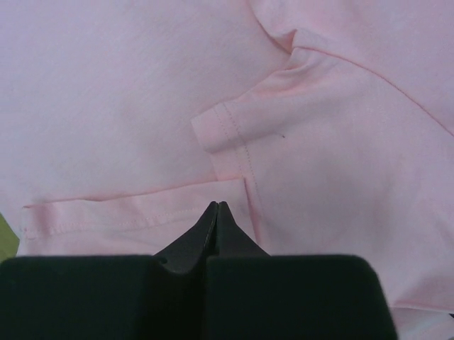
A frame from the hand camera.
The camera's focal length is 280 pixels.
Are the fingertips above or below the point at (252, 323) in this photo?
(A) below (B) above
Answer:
B
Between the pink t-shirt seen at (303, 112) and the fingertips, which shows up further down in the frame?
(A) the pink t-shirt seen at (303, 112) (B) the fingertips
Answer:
B
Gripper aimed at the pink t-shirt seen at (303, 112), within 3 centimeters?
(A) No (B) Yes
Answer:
A
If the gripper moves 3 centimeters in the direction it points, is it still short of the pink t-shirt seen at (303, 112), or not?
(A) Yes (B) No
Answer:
A
